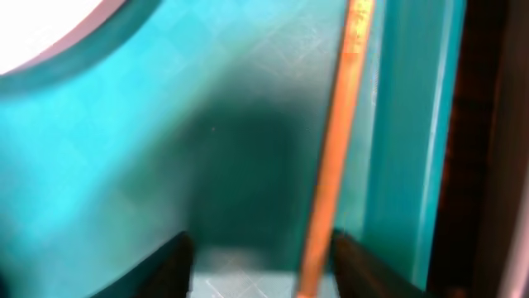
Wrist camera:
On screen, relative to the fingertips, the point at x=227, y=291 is lower.
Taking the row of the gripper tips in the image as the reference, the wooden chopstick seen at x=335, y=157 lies above it.
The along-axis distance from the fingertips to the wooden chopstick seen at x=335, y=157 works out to 0.012 metres.
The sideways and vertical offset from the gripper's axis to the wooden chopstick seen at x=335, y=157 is 0.026 metres right and 0.029 metres up.
